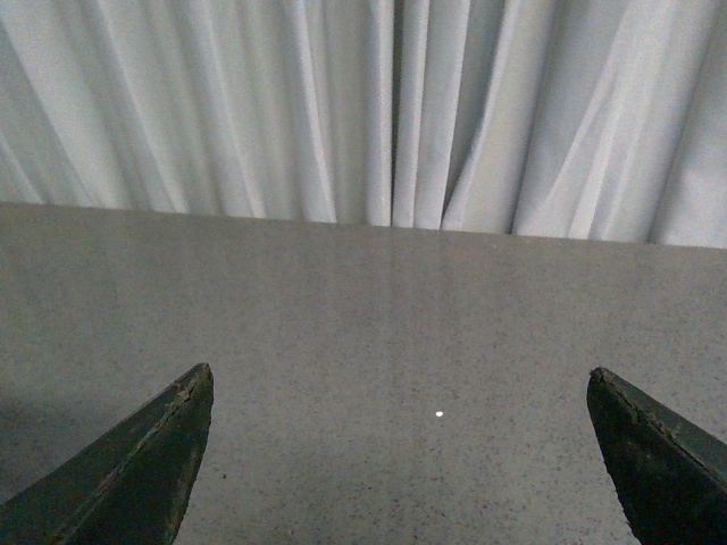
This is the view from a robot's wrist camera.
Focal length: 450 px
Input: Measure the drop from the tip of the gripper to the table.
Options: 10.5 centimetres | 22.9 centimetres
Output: 22.9 centimetres
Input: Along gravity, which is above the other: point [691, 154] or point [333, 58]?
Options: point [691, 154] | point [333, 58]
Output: point [333, 58]
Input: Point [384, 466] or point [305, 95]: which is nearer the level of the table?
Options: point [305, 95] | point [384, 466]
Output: point [384, 466]
